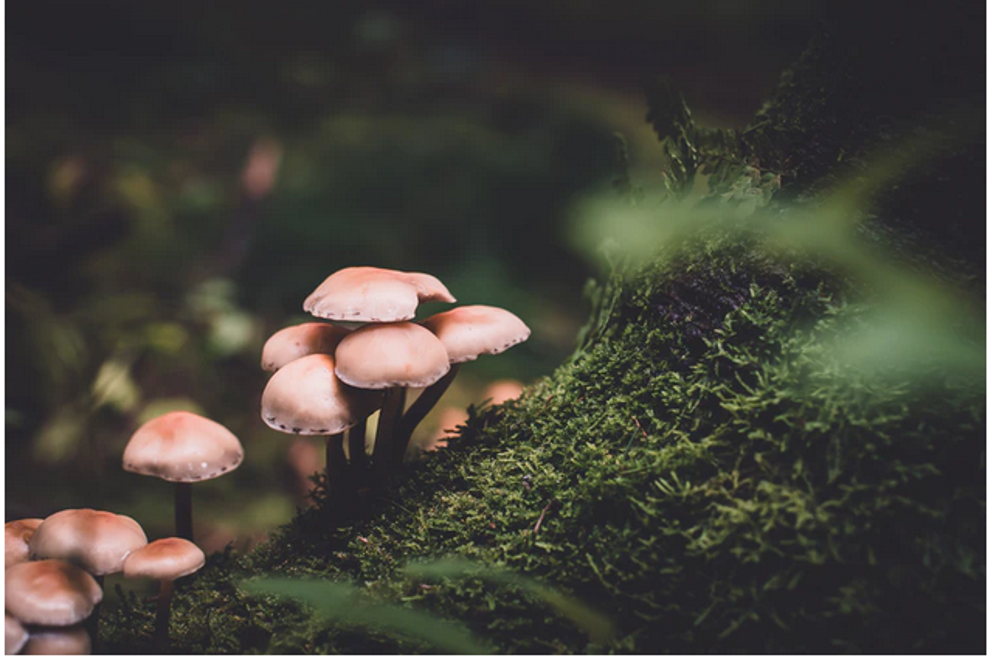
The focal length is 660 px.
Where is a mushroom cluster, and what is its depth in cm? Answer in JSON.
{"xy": [373, 367], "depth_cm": 16.5}
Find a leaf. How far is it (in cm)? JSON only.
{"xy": [368, 612], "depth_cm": 14.9}
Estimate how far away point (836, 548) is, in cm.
13.1
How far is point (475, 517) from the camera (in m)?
0.170
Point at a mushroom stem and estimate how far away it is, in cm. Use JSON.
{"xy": [386, 435], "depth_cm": 19.7}
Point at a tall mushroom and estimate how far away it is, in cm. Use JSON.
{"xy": [373, 308], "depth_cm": 16.9}
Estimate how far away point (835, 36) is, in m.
0.175
